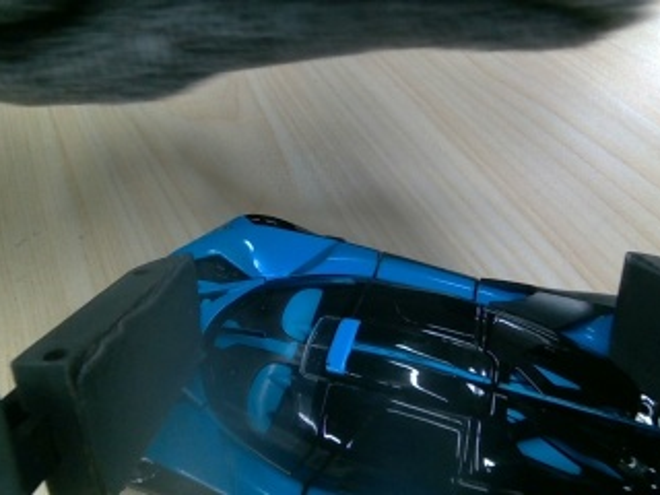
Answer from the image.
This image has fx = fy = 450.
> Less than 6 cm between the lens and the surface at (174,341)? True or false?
false
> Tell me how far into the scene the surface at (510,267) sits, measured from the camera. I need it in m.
0.134 m
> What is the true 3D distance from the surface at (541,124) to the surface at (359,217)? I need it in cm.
8.6 cm
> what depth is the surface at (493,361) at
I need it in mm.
83 mm
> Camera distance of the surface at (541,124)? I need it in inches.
6.7 in
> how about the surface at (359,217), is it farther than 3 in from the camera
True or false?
true
